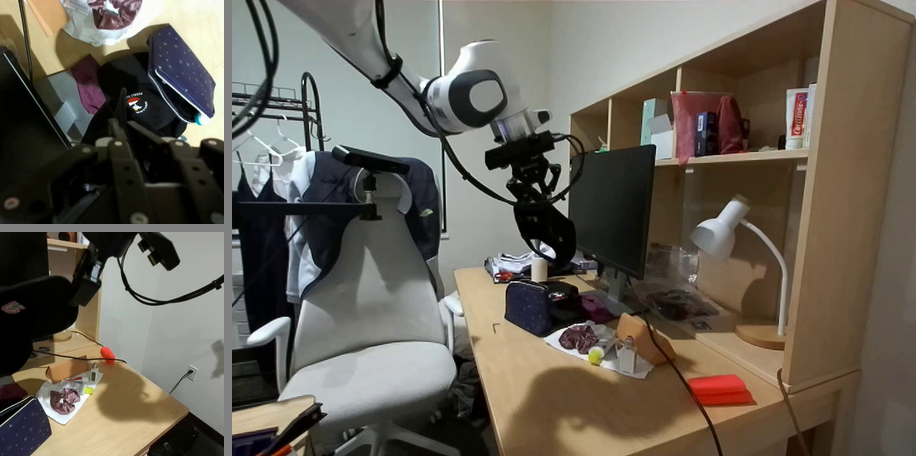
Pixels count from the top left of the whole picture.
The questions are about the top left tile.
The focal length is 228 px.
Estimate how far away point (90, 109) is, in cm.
65.1
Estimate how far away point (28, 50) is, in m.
0.601
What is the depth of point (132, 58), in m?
0.501
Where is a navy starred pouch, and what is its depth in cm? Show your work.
Position in the image: (179, 68)
Edge pixels: (150, 35), (209, 118)
Size in the image = sqrt((209 - 150)^2 + (118 - 35)^2) = 102 px
Physical size ≈ 19.0 cm
Distance = focal length * physical size / size in the image = 228 * 19.0 / 102 = 42.5 cm
